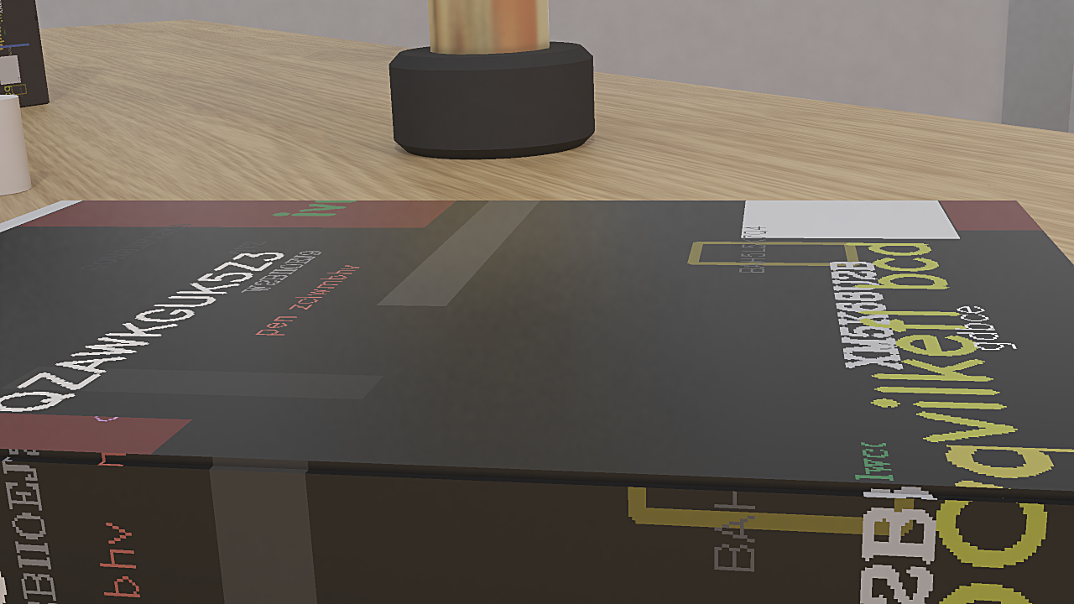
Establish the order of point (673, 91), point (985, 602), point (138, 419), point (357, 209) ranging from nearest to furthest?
1. point (985, 602)
2. point (138, 419)
3. point (357, 209)
4. point (673, 91)

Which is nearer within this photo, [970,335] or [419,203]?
[970,335]

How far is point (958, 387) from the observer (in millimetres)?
145

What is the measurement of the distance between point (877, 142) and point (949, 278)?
0.265 meters

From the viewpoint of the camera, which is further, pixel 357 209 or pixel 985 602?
pixel 357 209

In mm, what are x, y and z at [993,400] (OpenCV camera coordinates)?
(51, 11, 141)

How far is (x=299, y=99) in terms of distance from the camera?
639mm

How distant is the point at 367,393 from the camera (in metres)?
0.151

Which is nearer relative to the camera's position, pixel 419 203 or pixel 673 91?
pixel 419 203

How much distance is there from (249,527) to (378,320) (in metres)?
0.051

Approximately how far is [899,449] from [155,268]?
135 mm

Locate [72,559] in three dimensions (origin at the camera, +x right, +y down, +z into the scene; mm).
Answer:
(-51, 28, 139)

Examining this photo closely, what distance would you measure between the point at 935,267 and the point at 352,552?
0.108 metres

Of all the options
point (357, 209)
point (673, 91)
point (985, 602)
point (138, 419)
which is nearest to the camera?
point (985, 602)

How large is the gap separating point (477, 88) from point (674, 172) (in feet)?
0.249

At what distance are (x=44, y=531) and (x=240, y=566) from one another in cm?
2.3

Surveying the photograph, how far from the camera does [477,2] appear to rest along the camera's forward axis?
1.431 ft

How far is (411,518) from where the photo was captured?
130mm

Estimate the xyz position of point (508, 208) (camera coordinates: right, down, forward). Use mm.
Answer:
(-6, -19, 253)

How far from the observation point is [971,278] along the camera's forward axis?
19.0 centimetres

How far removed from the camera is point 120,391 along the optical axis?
15.4 cm

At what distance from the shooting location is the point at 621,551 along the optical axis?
0.415 ft

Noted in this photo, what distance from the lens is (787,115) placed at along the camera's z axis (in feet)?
1.700
